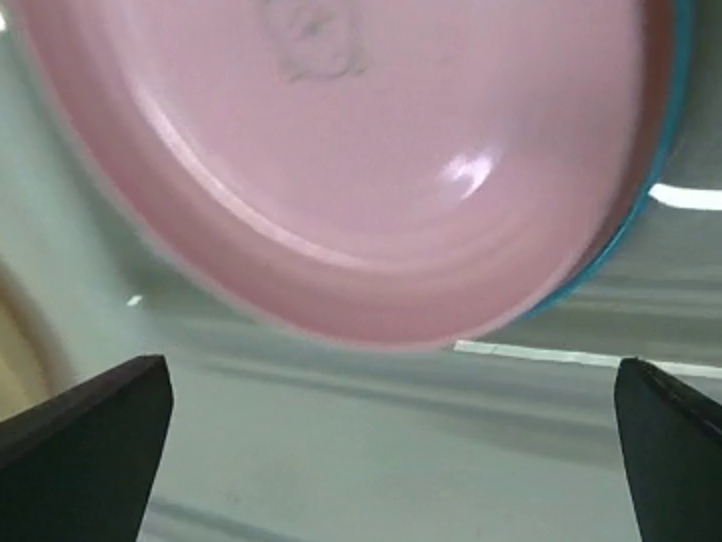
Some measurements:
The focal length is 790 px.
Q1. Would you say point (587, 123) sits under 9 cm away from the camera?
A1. No

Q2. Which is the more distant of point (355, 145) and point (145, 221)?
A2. point (145, 221)

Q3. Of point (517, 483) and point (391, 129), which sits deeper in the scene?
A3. point (517, 483)

